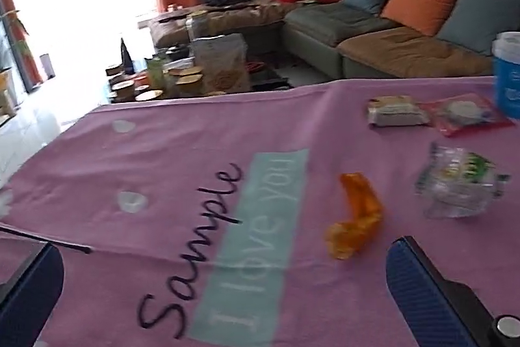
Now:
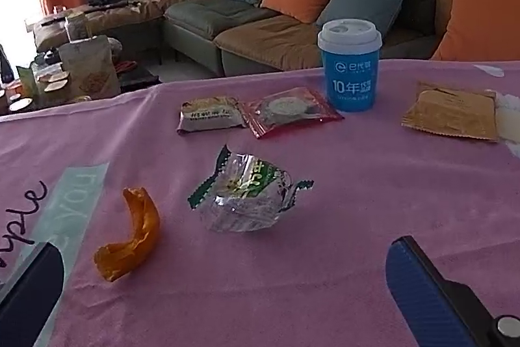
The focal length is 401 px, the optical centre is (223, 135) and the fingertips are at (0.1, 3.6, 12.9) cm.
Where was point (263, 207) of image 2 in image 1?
[470, 197]
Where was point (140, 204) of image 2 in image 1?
[358, 189]
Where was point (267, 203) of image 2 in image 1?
[478, 192]
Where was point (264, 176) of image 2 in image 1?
[478, 167]
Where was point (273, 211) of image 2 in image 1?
[481, 200]
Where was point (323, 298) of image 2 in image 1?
out of view
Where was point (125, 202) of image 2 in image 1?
[339, 187]
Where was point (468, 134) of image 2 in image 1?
out of view
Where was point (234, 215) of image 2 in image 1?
[441, 203]
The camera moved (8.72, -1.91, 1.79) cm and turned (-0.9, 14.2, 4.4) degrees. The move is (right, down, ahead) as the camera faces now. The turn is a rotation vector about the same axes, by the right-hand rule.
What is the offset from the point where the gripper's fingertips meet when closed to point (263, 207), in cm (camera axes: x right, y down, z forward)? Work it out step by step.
In image 1: (470, 197)
Lens distortion: too large to triangulate
Depth by eye ≈ 24.0 cm
Right of the camera = (x - centre x) · depth / focal length = (263 - 223) · 24.0 / 401 = 2.4 cm
Down from the camera = (y - centre y) · depth / focal length = (207 - 135) · 24.0 / 401 = 4.3 cm
From the fingertips = (right, down, depth) - fingertips = (2.4, 4.3, 24.0) - (0.1, 3.6, 12.9) = (2.3, 0.7, 11.1) cm
Would closing now pinch that exact spot? no
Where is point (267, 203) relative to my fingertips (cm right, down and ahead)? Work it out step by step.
In image 1: (478, 192)
Lens distortion: too large to triangulate
Depth by eye ≈ 23.8 cm
Right of the camera = (x - centre x) · depth / focal length = (267 - 223) · 23.8 / 401 = 2.6 cm
Down from the camera = (y - centre y) · depth / focal length = (203 - 135) · 23.8 / 401 = 4.0 cm
From the fingertips = (right, down, depth) - fingertips = (2.6, 4.0, 23.8) - (0.1, 3.6, 12.9) = (2.5, 0.4, 10.9) cm
Would closing now pinch that exact spot? no
